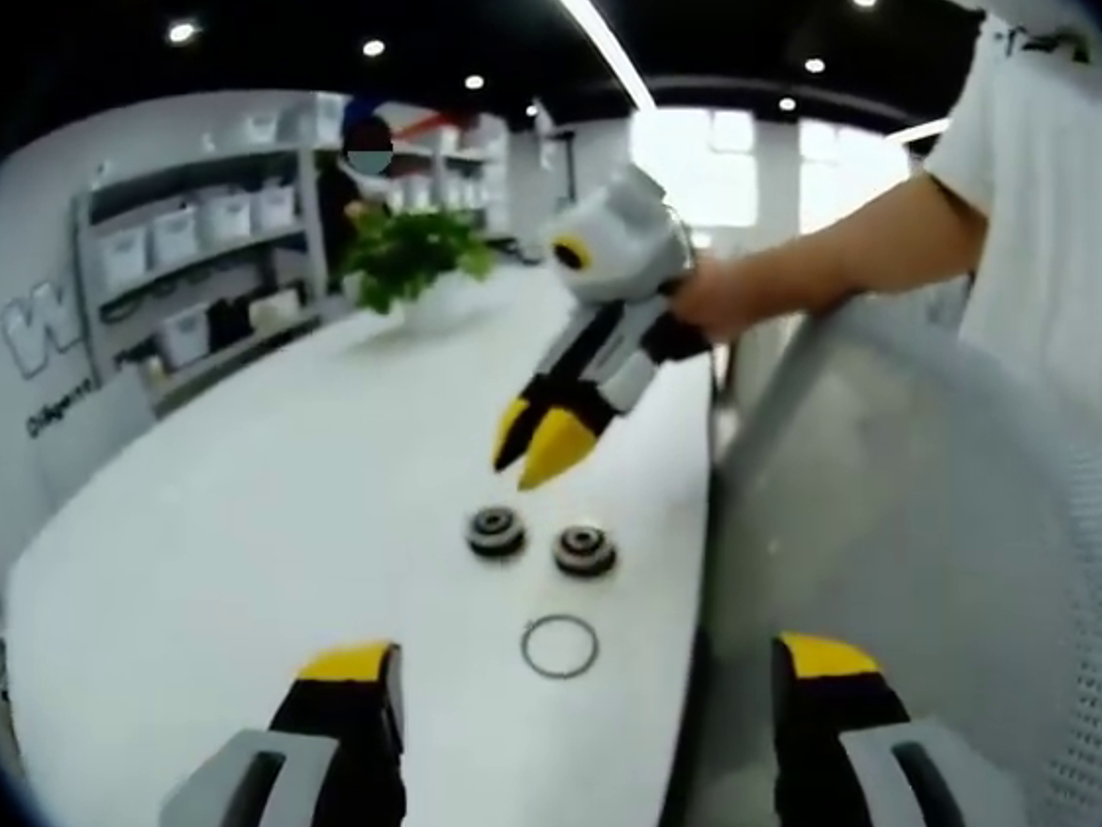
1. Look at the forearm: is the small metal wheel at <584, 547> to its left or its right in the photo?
Left.
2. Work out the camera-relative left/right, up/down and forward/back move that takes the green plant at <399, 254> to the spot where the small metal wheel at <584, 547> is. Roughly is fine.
Right: 14 inches, down: 18 inches, back: 18 inches.
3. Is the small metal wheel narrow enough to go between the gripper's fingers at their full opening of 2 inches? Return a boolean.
True
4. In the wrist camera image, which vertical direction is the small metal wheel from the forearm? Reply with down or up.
Down.
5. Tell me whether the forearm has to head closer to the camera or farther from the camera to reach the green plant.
Farther.
